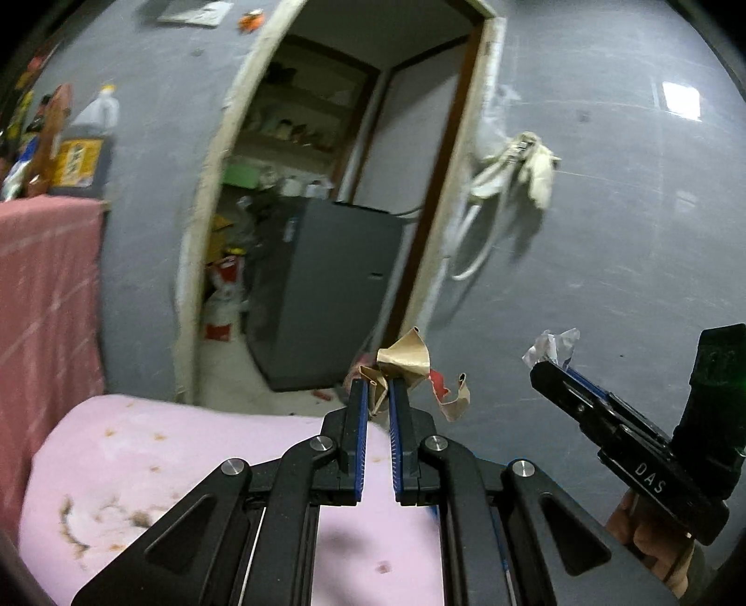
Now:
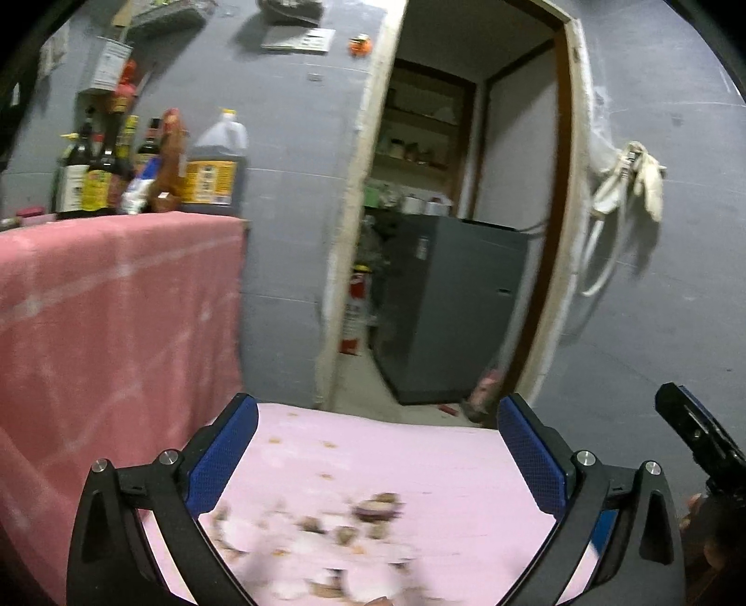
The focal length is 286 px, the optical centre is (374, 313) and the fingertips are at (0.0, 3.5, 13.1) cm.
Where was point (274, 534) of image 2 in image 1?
[108, 529]
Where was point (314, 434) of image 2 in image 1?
[146, 426]
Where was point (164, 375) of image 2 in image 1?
[17, 370]
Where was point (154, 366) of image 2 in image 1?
[5, 360]
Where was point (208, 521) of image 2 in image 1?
[57, 516]
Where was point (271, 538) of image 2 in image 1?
[106, 532]
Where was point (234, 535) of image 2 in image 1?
[78, 530]
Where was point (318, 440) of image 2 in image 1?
[149, 432]
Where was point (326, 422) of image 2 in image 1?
[160, 413]
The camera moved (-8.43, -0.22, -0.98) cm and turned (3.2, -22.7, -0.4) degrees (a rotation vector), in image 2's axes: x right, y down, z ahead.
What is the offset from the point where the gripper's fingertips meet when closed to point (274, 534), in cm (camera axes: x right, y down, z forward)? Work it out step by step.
Same point in image 1: (108, 529)
Lens distortion: too large to triangulate
Estimated depth ≈ 17.8 cm
Right of the camera ≈ -8.6 cm
Down from the camera ≈ 18.9 cm
Offset = (right, down, depth) - fingertips = (-8.6, 18.9, 17.8) - (0.0, 3.5, 13.1) = (-8.6, 15.4, 4.7) cm
Would the fingertips close on that exact spot? no
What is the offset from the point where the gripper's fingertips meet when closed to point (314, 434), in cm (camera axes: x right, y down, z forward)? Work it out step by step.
Same point in image 1: (146, 426)
Lens distortion: too large to triangulate
Estimated depth ≈ 32.1 cm
Right of the camera ≈ -7.3 cm
Down from the camera ≈ 14.7 cm
Offset = (right, down, depth) - fingertips = (-7.3, 14.7, 32.1) - (0.0, 3.5, 13.1) = (-7.3, 11.2, 19.0) cm
Would the fingertips close on that exact spot? no
